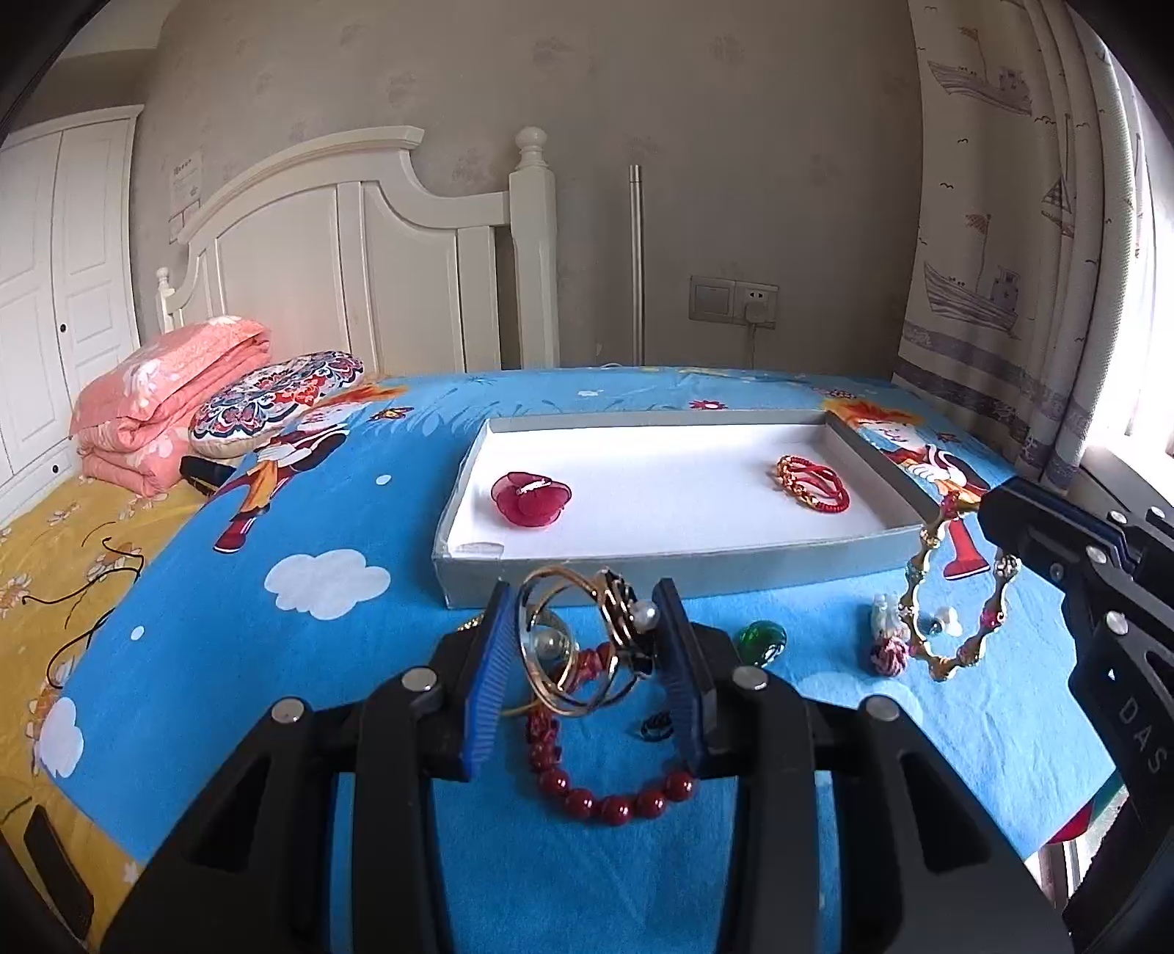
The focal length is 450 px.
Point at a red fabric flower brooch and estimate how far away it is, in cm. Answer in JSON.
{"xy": [527, 498], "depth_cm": 26.2}
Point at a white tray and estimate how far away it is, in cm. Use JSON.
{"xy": [679, 494], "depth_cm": 29.9}
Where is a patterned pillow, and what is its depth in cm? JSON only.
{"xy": [246, 412], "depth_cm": 59.1}
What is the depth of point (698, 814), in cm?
12.3
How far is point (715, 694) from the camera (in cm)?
7.6
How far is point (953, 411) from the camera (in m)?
0.485
